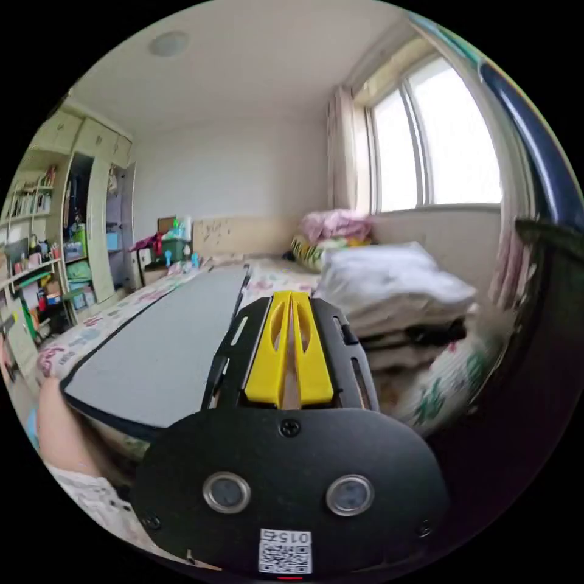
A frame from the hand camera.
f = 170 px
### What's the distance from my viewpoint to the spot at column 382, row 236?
I'd estimate 143.4 cm.

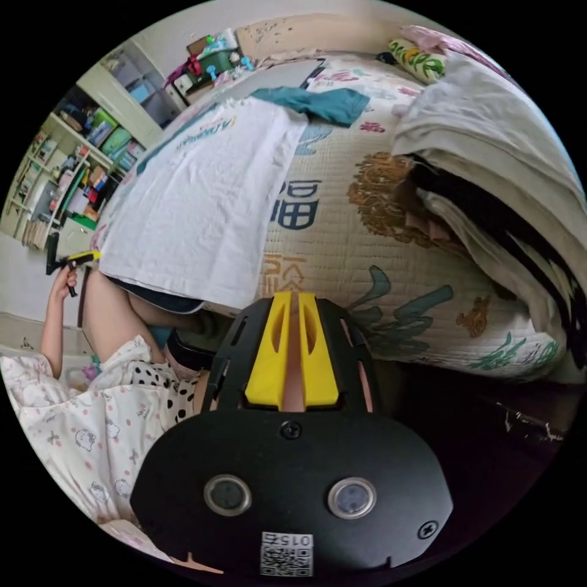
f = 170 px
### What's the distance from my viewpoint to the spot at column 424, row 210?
I'd estimate 16.6 cm.

